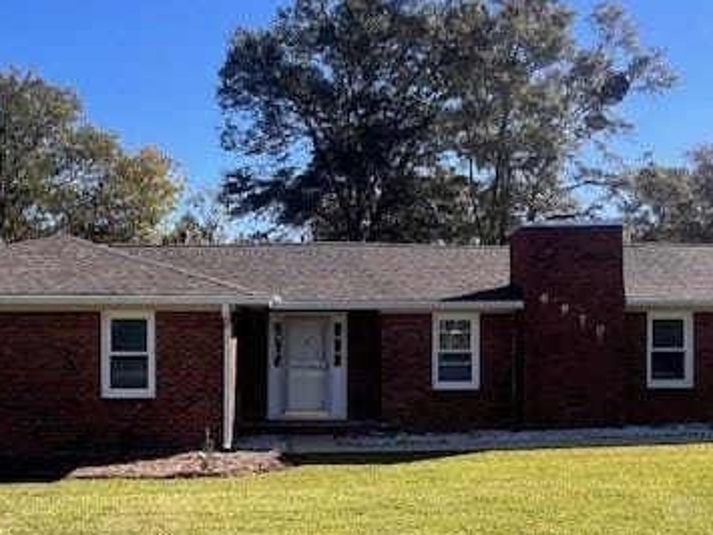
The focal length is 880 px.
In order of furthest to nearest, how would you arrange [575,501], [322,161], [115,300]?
[322,161], [115,300], [575,501]

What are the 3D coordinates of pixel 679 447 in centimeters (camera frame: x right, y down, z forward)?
(463, 261, 1300)

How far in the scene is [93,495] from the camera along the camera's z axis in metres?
8.90

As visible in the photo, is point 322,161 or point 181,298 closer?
point 181,298

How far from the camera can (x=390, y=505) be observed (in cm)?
824

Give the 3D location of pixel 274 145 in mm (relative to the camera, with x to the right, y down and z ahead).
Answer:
(-3870, -5624, 41164)

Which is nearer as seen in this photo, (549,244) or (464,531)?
(464,531)

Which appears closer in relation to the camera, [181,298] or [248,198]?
[181,298]

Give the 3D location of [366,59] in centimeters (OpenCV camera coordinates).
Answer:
(37, -916, 3995)

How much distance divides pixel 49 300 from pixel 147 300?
54.8 inches

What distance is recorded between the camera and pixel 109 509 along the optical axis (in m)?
8.05

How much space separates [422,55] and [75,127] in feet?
51.8

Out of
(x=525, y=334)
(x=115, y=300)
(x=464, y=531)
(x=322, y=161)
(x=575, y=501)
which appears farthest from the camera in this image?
(x=322, y=161)

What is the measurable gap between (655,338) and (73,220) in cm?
2903

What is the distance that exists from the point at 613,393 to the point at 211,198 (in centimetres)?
3206

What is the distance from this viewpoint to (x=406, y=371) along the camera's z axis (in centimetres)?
1563

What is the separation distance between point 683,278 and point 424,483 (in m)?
9.78

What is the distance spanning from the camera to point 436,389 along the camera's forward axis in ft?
51.5

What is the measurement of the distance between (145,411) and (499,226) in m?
27.9

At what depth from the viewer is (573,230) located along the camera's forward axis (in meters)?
15.9

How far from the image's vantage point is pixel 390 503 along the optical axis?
835 centimetres

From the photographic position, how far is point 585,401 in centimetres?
1564

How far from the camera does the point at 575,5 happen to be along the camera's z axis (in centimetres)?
4139
